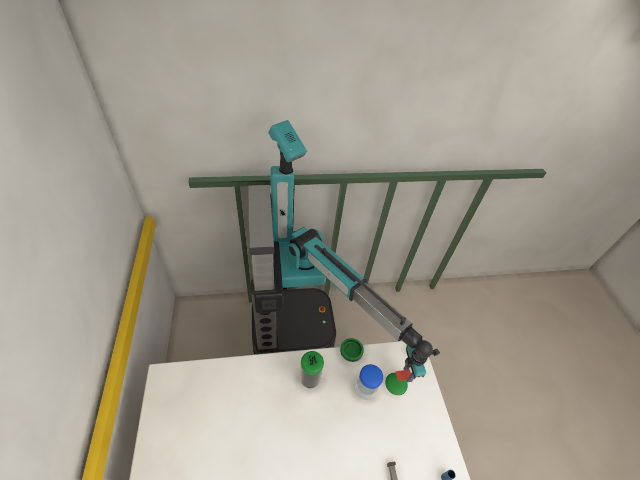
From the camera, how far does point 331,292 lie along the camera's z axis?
3041 mm

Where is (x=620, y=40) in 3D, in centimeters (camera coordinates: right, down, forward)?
(145.1, -96.3, 180.5)

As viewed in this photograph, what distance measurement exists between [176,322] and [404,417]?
179.5 centimetres

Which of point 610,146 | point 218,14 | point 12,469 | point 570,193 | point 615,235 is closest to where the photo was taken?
point 12,469

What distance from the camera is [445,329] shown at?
113.94 inches

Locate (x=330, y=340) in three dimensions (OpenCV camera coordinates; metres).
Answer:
(0.069, 0.664, 2.469)

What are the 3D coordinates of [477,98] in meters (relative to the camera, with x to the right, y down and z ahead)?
(0.818, -0.735, 1.941)

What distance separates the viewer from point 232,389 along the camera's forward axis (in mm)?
1757

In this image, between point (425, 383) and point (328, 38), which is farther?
point (425, 383)

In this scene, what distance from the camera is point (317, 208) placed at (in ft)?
7.835

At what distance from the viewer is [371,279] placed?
3086 mm

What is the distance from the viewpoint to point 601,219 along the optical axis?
9.449 feet

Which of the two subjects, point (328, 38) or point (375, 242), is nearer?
point (328, 38)

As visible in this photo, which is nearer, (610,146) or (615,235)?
(610,146)

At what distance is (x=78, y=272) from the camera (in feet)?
4.731

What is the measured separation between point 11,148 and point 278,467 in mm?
1494

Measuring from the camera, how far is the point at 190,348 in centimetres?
264.1

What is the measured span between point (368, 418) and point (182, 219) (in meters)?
1.546

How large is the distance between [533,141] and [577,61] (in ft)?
1.523

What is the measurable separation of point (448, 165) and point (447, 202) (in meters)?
0.326

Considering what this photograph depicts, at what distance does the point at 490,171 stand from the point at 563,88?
1.771ft

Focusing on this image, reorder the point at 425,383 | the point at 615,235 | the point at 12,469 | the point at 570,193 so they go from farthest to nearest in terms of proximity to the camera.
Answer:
the point at 615,235 > the point at 570,193 > the point at 425,383 > the point at 12,469

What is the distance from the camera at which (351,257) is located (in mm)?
2825
